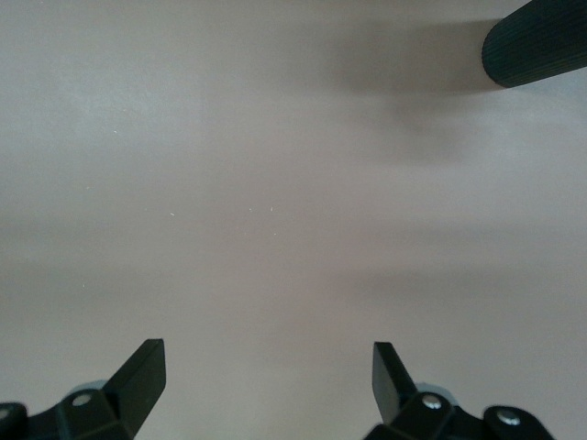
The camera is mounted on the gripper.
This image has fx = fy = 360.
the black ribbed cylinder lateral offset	276 millimeters to the right
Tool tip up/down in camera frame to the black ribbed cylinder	Up
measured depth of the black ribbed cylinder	381 millimeters
